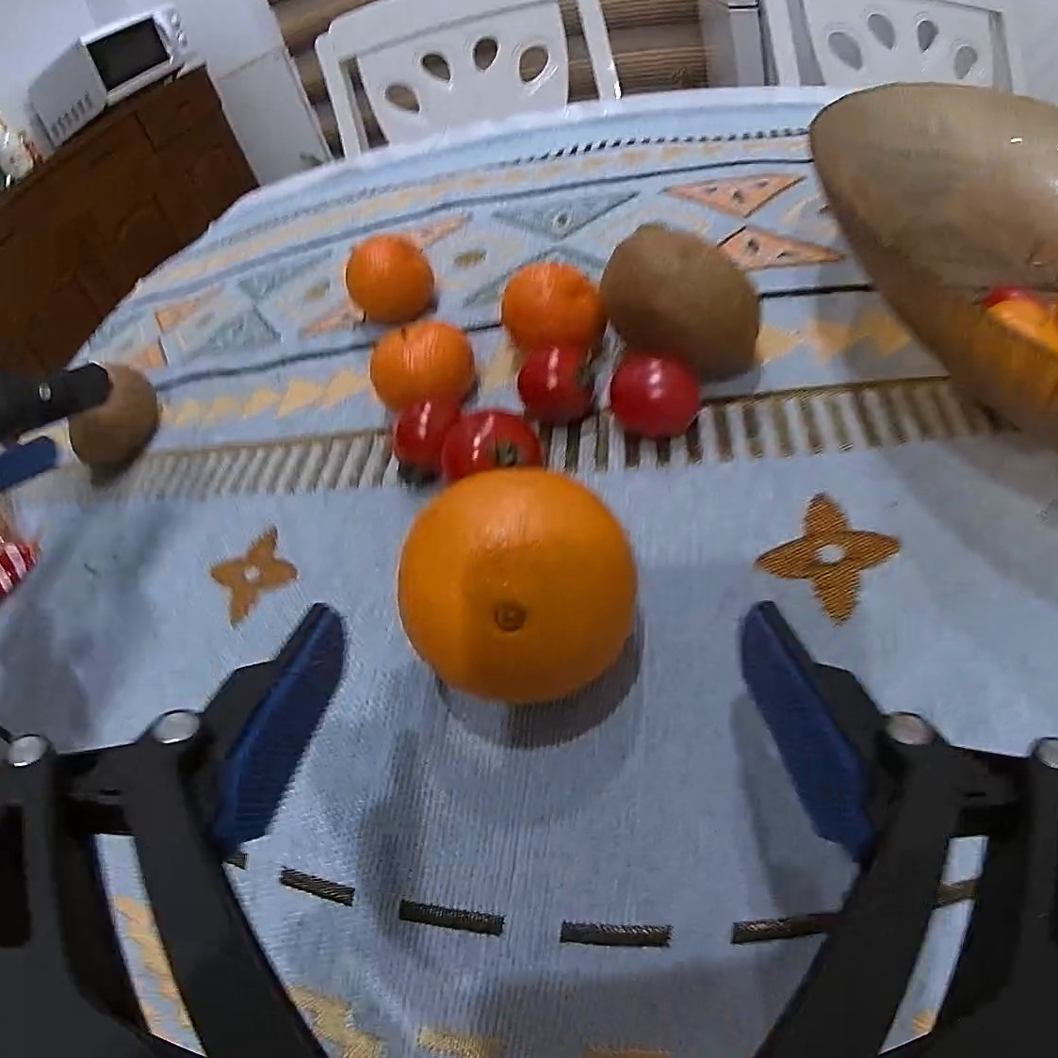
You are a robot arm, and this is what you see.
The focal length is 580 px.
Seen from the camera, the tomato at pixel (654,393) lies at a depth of 18.4 cm.
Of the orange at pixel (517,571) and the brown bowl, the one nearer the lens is the orange.
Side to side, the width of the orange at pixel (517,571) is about 5.5 cm.
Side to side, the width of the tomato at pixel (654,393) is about 3.0 cm.
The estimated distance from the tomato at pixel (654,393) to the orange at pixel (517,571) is 8.9 cm.
